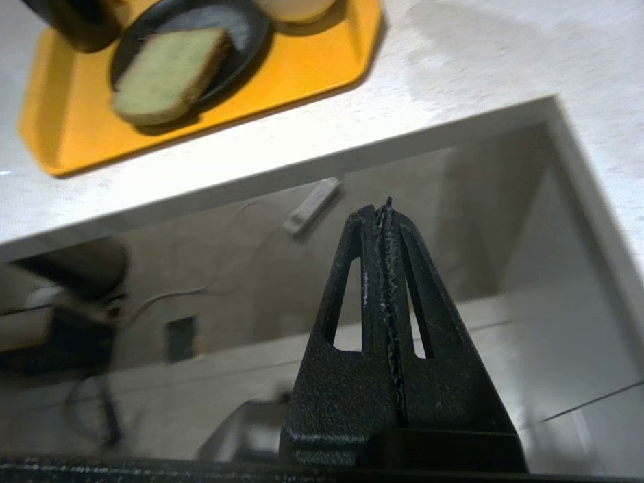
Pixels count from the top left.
range offset the spot at pixel column 81, row 368 behind the bread seen at column 168, row 75 ... 1.0 m.
the spot at pixel column 638, row 446-to-spot at pixel column 311, row 219 depth gap ... 1.0 m.
the spot at pixel column 129, row 367 depth beyond the spot at pixel column 116, row 178 ... 0.9 m.
the spot at pixel column 165, row 406 depth estimate ... 1.3 m.
